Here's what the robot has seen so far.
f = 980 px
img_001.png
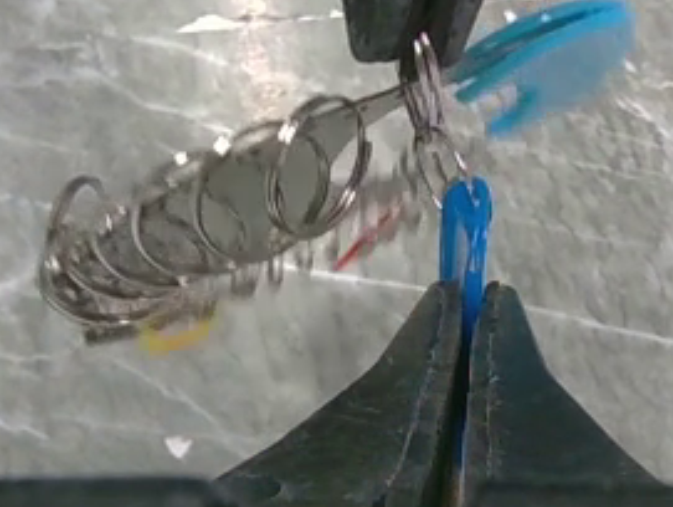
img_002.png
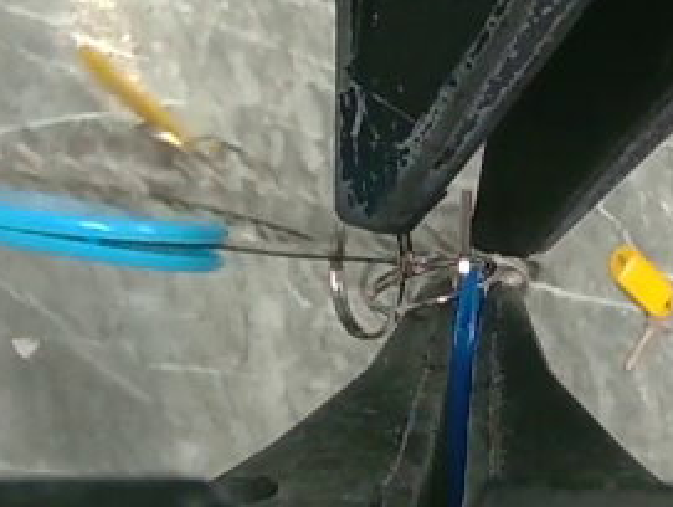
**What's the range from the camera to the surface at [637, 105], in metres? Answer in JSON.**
{"estimate_m": 0.124}

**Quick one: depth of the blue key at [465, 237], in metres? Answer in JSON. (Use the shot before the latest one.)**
{"estimate_m": 0.141}

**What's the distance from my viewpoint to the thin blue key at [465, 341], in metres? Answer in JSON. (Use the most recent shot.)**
{"estimate_m": 0.120}

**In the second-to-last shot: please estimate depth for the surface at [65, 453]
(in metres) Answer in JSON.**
{"estimate_m": 0.400}

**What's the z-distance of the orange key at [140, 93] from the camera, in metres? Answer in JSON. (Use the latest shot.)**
{"estimate_m": 0.447}

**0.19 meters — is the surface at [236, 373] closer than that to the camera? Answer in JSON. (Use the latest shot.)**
{"estimate": false}

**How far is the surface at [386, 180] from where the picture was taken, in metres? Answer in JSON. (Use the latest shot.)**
{"estimate_m": 0.122}

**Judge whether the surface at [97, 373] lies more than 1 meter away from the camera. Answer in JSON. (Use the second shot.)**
{"estimate": false}

